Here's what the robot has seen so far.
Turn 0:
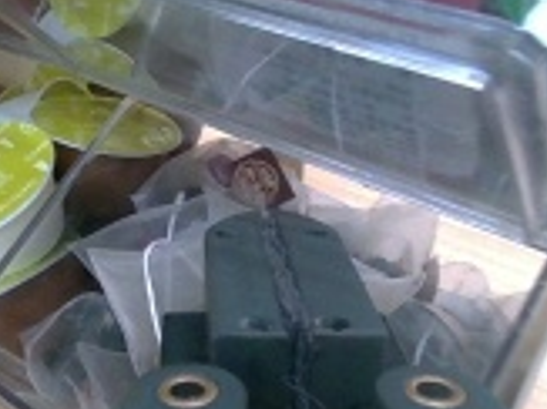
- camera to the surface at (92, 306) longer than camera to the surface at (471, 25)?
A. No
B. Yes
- B
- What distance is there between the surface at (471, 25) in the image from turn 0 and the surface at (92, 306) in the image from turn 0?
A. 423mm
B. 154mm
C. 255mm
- B
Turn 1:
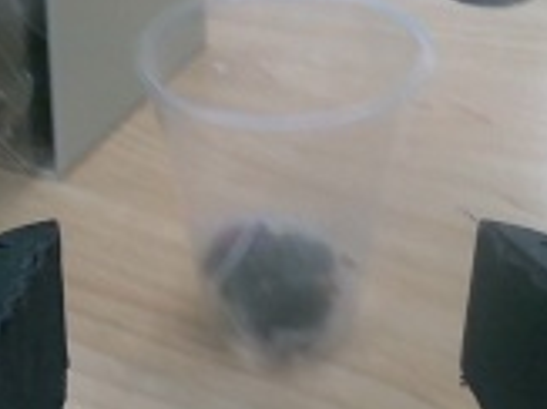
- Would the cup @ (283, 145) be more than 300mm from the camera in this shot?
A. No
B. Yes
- A
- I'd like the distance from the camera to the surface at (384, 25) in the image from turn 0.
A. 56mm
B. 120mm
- B
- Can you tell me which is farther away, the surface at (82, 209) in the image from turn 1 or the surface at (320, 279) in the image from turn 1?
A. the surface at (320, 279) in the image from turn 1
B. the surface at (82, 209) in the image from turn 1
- B
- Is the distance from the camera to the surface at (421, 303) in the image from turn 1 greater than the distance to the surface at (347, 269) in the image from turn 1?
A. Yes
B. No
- A
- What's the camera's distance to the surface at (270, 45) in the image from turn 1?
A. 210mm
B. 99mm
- A
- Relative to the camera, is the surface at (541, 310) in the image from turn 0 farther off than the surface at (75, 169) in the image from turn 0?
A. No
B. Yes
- A
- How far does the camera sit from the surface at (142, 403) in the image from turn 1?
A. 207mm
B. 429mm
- A
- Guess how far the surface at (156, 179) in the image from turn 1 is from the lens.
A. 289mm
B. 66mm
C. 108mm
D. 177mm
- A
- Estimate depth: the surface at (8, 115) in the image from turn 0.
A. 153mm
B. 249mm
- B
